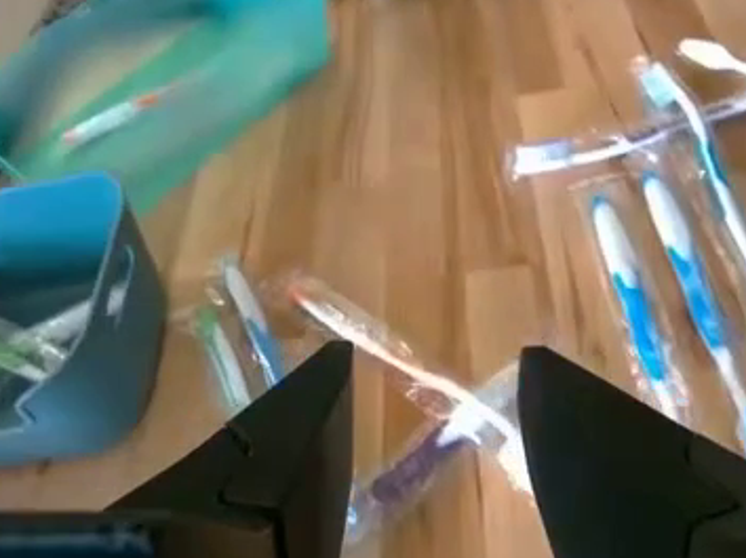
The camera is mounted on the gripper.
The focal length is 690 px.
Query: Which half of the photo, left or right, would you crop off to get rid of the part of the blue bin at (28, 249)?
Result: left
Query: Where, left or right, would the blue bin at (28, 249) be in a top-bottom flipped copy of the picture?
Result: left
